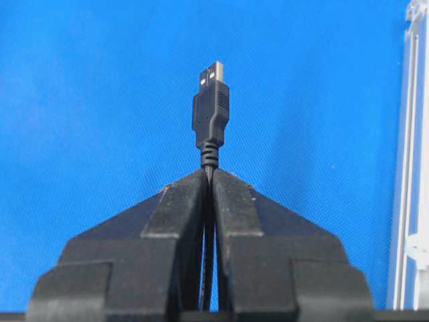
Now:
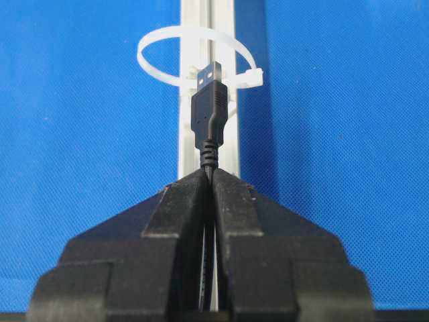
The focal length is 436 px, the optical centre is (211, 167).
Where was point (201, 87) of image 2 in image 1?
moved
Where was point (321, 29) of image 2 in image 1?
out of view
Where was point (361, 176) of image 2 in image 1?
out of view
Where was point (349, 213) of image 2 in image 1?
out of view
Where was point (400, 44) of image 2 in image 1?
out of view
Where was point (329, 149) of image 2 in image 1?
out of view
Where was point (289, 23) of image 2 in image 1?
out of view
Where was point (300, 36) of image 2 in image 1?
out of view
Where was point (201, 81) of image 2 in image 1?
moved
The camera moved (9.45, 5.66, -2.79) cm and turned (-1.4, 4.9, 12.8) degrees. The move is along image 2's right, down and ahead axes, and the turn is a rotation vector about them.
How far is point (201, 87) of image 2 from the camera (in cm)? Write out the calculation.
Same point in image 1: it moved, so can't triangulate
Depth by eye ≈ 16.1 cm
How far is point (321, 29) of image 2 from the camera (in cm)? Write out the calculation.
Same point in image 1: out of view, so can't triangulate
Depth by eye ≈ 27.0 cm
